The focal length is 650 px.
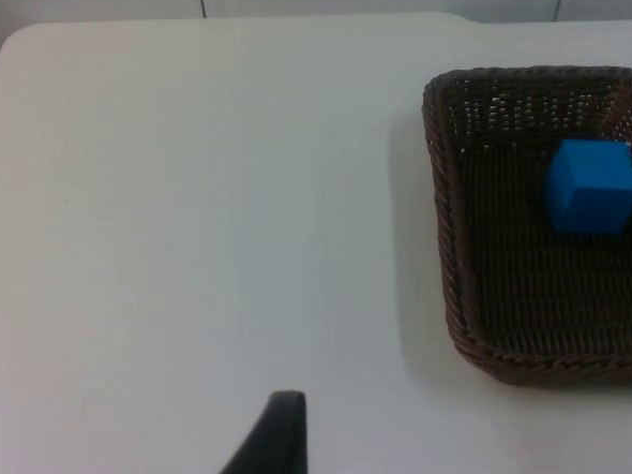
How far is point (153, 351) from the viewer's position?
464 millimetres

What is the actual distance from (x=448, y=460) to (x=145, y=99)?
45.2 cm

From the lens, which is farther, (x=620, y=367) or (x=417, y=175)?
(x=417, y=175)

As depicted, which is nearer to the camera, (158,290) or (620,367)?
(620,367)

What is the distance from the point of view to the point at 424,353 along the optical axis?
45.6 centimetres

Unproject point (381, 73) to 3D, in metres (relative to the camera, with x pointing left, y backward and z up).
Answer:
(-0.068, -0.681, 0.168)

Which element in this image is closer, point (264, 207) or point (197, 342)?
point (197, 342)

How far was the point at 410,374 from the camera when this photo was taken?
17.52 inches

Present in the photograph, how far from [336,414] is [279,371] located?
0.167 ft

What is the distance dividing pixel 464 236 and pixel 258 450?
348 mm

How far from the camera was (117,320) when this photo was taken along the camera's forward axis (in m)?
0.483

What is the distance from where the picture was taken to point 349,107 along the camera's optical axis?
0.645 metres

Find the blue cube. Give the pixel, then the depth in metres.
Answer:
[591, 187], 0.469 metres

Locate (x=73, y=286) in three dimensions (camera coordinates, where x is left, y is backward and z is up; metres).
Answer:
(0.185, -0.505, -0.038)

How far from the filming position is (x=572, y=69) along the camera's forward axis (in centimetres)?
56.1

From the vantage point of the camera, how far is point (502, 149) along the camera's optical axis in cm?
58.2

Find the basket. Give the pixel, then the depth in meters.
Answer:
(439,198), 0.466 meters

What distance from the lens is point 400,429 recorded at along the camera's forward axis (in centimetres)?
41.9

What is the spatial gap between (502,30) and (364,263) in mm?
367
